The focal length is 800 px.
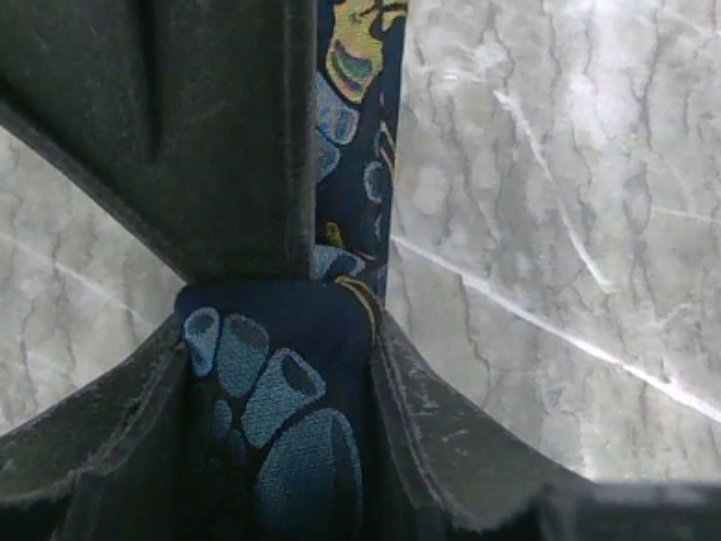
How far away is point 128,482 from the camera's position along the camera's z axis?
0.069 metres

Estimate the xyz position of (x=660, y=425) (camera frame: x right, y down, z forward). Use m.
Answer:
(0.056, 0.029, 0.154)

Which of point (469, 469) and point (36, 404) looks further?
point (36, 404)

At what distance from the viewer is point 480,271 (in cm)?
15.9

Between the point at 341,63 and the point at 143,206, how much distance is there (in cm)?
5.5

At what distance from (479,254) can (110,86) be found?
8.3cm

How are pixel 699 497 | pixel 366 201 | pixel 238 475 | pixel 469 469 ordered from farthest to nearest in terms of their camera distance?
1. pixel 366 201
2. pixel 238 475
3. pixel 469 469
4. pixel 699 497

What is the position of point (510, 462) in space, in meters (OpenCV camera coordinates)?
(0.014, 0.018, 0.079)

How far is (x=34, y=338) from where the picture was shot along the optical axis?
0.505 feet

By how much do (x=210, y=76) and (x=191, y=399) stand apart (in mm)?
41

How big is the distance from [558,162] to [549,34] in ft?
0.096

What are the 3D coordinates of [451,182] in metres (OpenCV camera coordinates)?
(0.018, -0.018, 0.163)

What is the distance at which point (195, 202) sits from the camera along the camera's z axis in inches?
4.51

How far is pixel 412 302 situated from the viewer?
0.517 ft

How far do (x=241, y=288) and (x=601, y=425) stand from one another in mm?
75

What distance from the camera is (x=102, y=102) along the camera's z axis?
0.343 feet

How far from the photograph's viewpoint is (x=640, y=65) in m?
0.171

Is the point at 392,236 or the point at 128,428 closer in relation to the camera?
the point at 128,428

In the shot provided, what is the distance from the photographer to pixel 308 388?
115 millimetres

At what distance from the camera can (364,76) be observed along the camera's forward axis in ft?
0.503

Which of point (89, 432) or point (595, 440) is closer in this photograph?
point (89, 432)

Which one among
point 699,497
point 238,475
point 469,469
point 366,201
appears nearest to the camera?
point 699,497

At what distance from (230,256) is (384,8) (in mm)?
72
